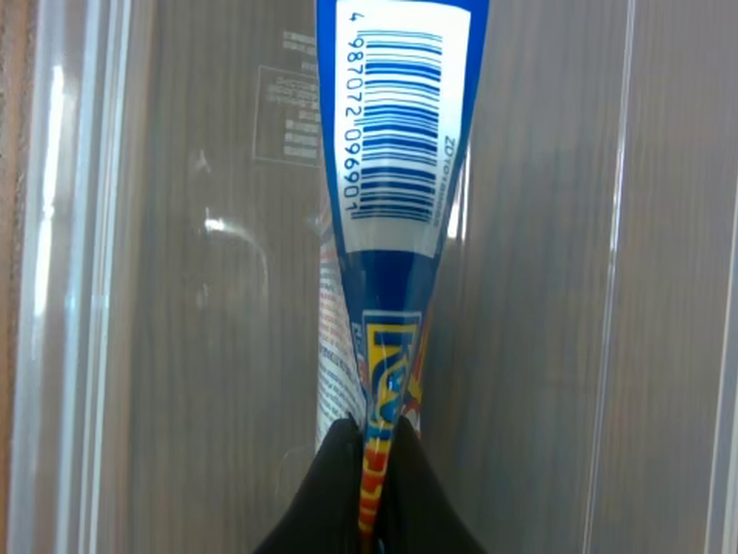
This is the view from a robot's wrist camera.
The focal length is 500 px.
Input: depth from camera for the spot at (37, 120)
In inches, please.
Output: 5.2
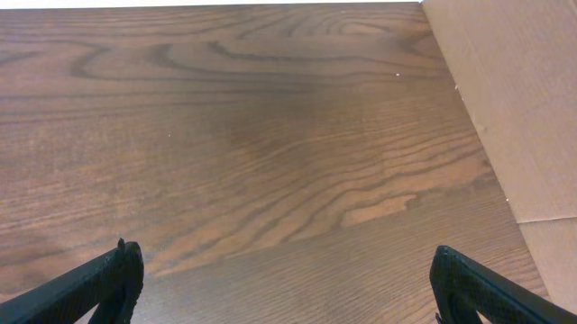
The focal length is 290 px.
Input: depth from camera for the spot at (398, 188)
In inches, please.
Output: 16.2
